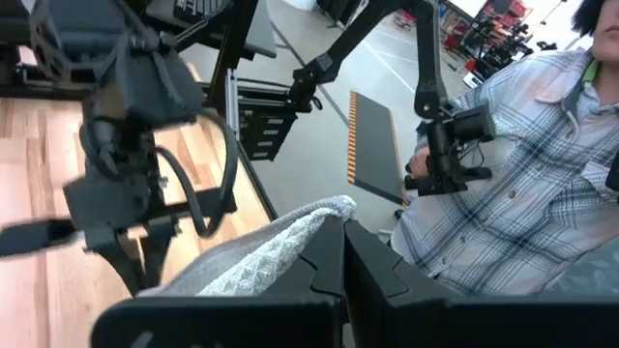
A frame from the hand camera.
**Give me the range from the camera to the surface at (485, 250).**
About 0.725 meters

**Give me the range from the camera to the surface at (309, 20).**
About 3.856 meters

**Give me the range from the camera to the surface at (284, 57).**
About 2.955 meters

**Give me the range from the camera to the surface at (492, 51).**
About 4.511 meters

